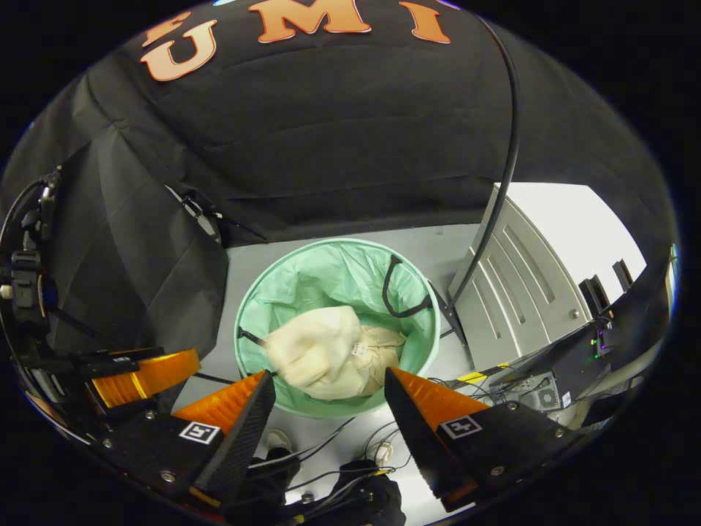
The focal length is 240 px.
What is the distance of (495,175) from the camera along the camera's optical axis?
849 mm

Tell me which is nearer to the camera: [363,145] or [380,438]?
[380,438]

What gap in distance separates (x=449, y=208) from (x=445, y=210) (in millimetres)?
24

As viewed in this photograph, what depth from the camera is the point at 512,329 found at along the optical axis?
514 millimetres

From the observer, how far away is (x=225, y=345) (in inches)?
33.95

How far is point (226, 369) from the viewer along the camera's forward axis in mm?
793

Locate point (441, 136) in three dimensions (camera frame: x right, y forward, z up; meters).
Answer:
(0.360, 0.718, 0.541)

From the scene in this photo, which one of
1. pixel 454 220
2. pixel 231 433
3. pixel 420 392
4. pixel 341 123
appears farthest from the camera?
pixel 454 220

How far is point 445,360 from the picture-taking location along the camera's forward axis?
2.468ft

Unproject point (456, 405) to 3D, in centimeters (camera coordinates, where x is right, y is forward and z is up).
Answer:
(5.7, 9.0, -8.2)

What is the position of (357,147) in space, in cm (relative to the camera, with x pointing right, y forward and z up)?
(3.7, 75.6, 47.7)

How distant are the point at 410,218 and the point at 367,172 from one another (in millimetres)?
320

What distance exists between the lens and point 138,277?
0.613m

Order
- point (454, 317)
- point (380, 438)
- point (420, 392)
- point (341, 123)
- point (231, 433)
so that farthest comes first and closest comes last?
point (454, 317) → point (341, 123) → point (380, 438) → point (420, 392) → point (231, 433)

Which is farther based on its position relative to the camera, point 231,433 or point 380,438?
point 380,438

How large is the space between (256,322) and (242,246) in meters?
0.798

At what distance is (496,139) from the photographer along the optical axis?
0.702m

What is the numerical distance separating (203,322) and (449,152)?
137.0 cm

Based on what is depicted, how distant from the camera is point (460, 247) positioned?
999 mm

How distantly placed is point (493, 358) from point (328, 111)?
1061 millimetres

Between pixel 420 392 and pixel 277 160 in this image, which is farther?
pixel 277 160

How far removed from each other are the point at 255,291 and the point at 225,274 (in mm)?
732

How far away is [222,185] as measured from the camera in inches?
32.56
